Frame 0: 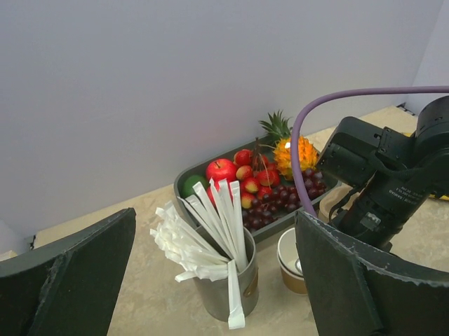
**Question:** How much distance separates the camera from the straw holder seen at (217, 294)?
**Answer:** 40.2 cm

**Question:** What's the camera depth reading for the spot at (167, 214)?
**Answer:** 36.2 cm

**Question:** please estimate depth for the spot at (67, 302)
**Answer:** 8.4 cm

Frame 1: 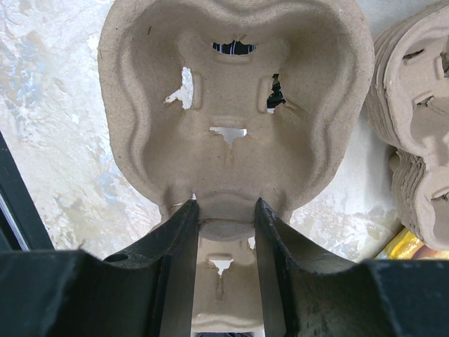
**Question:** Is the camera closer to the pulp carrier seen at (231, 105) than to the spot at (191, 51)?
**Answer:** no

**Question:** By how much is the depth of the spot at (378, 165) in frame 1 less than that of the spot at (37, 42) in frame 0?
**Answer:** 15.2 cm

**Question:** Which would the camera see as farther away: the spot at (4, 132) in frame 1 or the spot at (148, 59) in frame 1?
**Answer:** the spot at (4, 132) in frame 1

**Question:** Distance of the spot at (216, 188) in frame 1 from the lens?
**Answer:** 14.3 cm

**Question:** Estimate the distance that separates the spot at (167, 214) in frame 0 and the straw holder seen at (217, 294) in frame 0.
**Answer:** 14.6 cm

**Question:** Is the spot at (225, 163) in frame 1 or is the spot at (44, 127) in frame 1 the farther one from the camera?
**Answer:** the spot at (44, 127) in frame 1

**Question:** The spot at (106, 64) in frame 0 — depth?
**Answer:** 51.2 cm

